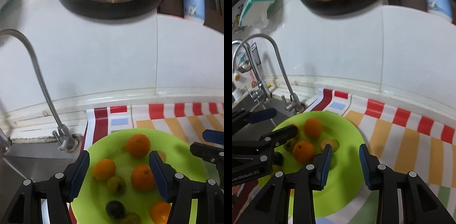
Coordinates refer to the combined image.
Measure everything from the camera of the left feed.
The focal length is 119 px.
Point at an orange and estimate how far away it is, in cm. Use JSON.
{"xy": [137, 145], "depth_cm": 18.8}
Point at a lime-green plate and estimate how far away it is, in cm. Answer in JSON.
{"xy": [186, 147], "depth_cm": 19.1}
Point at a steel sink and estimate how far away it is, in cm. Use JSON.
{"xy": [24, 170], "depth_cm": 20.9}
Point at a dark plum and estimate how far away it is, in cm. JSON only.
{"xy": [115, 209], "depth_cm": 12.2}
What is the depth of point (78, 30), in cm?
17.8
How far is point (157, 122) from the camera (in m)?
0.277
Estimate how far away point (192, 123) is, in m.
0.262
